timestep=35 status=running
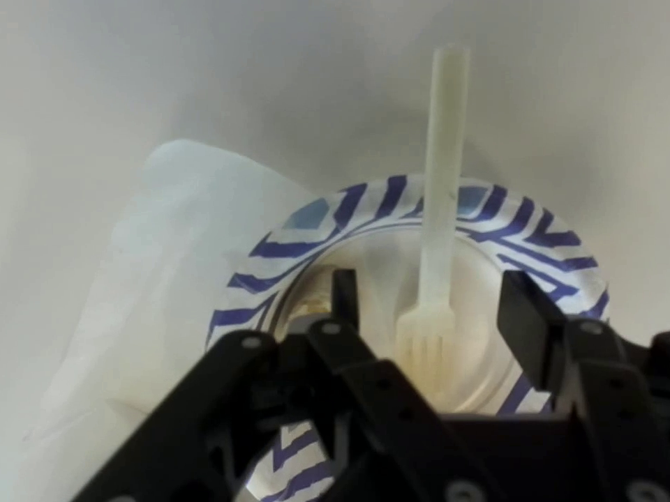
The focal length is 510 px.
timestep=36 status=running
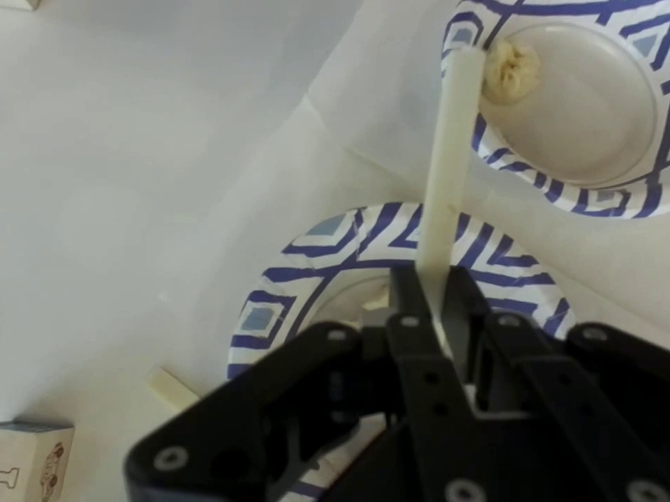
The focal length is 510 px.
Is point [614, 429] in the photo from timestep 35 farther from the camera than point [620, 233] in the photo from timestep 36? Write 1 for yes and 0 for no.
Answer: 0
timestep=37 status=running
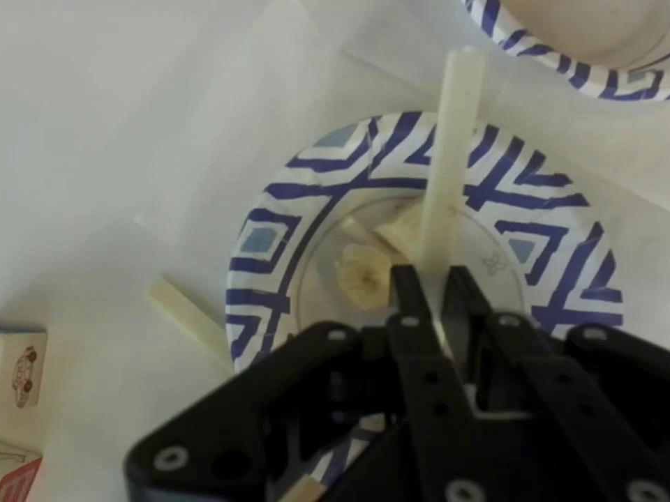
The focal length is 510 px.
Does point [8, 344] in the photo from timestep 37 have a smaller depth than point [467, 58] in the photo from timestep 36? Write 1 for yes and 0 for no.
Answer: 0
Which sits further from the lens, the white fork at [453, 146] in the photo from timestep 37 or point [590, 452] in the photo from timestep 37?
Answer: the white fork at [453, 146] in the photo from timestep 37
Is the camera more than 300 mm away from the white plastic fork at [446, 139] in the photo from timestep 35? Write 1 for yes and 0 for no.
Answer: 0
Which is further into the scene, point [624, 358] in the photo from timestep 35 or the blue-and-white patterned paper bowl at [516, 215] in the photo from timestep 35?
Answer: the blue-and-white patterned paper bowl at [516, 215] in the photo from timestep 35
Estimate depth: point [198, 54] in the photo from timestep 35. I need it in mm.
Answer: 180 mm
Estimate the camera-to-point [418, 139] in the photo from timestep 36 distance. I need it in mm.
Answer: 278 mm
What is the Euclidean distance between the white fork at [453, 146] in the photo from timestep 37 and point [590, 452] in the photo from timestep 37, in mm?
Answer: 100 mm
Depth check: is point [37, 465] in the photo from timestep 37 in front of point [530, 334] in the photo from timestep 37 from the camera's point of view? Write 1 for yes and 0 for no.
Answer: 0
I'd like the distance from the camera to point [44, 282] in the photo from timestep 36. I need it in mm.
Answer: 250 mm
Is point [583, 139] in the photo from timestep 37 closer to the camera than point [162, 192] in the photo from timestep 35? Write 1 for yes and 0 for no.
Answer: 0
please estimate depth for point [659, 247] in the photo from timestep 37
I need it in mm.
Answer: 233 mm
